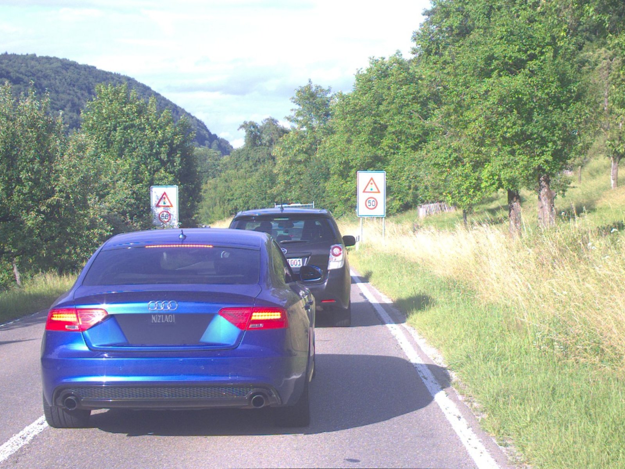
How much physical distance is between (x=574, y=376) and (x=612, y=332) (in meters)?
2.10

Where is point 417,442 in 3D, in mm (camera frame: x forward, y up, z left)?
(8884, -1371, -696)

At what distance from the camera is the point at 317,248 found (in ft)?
56.4

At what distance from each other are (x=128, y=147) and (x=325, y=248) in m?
50.5

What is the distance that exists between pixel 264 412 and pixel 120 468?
943 millimetres

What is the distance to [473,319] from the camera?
54.6 ft

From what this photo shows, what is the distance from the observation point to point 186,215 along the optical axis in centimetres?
6243

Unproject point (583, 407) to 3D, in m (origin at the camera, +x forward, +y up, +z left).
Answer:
(9.06, -1.17, -1.84)

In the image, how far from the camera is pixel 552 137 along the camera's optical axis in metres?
31.8

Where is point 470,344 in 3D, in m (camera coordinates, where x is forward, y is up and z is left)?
(14.51, -1.19, -1.71)

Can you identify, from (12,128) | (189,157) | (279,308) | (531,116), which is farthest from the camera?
(189,157)

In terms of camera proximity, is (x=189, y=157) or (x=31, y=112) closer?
(x=31, y=112)

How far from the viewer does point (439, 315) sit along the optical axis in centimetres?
1814

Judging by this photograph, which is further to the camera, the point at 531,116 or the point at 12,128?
the point at 12,128

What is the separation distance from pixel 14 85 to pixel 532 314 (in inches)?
986

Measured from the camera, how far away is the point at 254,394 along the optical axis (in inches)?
329

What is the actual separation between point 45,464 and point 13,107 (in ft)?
98.1

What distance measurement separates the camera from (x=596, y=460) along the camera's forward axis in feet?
24.5

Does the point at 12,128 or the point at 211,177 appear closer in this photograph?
the point at 12,128

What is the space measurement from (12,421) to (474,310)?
9231 mm

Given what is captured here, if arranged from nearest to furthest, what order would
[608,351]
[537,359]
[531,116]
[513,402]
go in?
1. [513,402]
2. [608,351]
3. [537,359]
4. [531,116]

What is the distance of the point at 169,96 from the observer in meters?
68.5

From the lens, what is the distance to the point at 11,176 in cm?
3690
